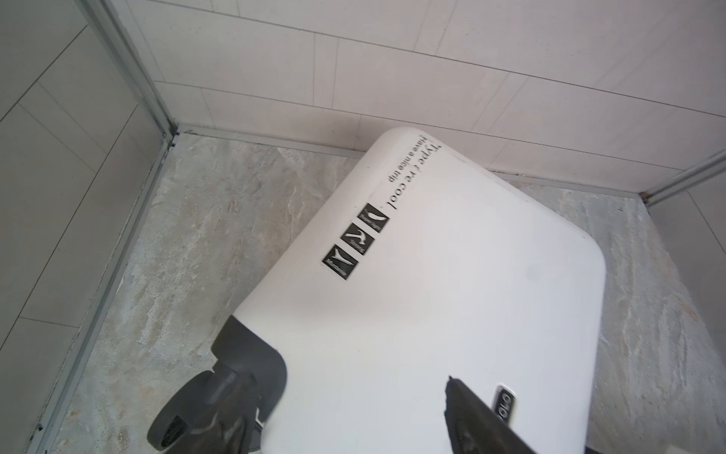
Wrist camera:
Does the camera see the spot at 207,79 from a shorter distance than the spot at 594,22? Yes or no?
No
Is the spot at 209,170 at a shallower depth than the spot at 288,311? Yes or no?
No
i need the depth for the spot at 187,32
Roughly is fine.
17 inches
